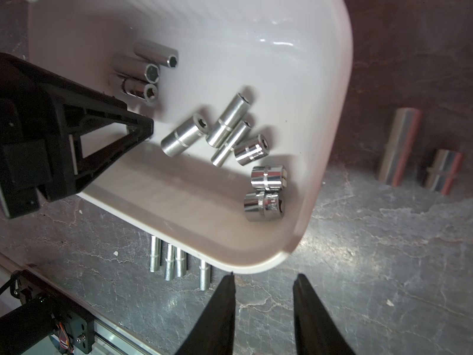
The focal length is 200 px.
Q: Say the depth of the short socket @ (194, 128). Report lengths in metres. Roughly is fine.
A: approximately 0.18 m
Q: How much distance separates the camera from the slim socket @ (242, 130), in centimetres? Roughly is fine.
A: approximately 17 cm
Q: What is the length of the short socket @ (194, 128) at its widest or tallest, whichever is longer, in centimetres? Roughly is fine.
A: approximately 5 cm
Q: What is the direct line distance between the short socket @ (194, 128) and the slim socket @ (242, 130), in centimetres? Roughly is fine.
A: approximately 5 cm
